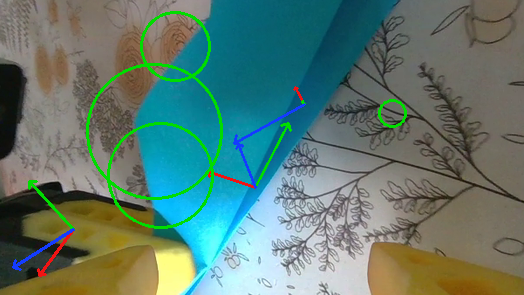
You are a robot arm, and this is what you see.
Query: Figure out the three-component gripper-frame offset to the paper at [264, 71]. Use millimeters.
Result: Right: 1 mm, up: 44 mm and forward: 33 mm.
